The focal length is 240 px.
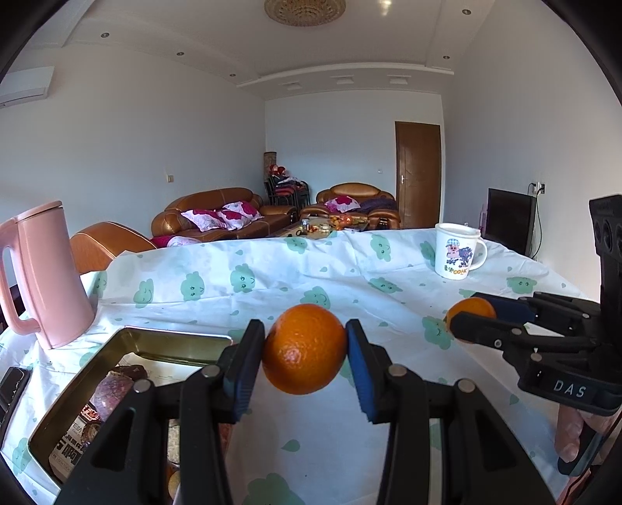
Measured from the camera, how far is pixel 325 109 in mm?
3863

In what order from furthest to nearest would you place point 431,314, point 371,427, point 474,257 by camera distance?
point 474,257 > point 431,314 > point 371,427

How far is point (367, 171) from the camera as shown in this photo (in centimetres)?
403.2

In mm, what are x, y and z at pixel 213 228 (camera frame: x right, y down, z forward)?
(-938, -381, 2318)

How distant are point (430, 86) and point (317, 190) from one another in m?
3.076

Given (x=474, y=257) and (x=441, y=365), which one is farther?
(x=474, y=257)

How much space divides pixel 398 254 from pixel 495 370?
12.86 inches

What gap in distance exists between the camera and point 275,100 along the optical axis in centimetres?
405.4

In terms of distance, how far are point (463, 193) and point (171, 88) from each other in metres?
4.363

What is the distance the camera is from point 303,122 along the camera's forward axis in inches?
160.53

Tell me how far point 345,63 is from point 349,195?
2.311 metres

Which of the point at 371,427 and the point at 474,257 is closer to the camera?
the point at 371,427

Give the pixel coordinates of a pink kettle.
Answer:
(47,272)

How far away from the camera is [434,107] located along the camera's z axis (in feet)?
10.505

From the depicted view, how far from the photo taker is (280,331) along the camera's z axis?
0.342 ft

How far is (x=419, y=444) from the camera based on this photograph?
0.044 m

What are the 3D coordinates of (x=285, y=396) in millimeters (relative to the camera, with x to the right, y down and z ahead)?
(-17, 118, 191)

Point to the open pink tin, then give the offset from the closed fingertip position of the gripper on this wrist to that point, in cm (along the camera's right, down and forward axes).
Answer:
(128, 342), offset (-20.2, 5.4, 7.8)

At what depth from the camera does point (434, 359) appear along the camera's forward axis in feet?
0.710
